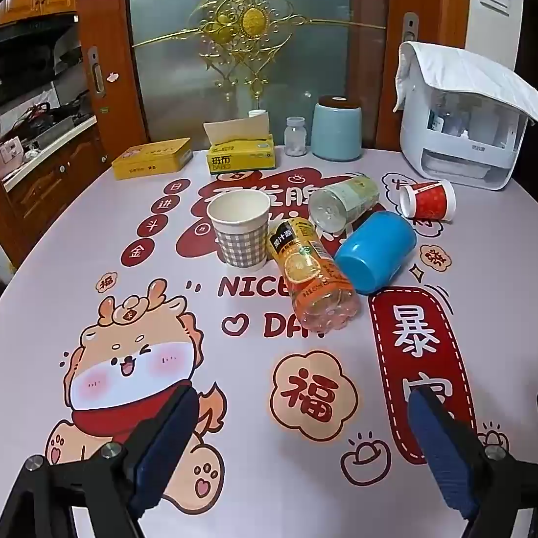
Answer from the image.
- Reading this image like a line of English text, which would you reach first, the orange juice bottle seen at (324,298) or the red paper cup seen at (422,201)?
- the orange juice bottle
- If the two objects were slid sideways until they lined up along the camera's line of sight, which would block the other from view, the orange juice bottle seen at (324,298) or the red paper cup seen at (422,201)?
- the orange juice bottle
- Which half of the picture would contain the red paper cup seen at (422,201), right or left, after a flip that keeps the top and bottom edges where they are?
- left
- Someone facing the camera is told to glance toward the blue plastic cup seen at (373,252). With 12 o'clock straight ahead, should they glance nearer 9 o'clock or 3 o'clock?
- 9 o'clock
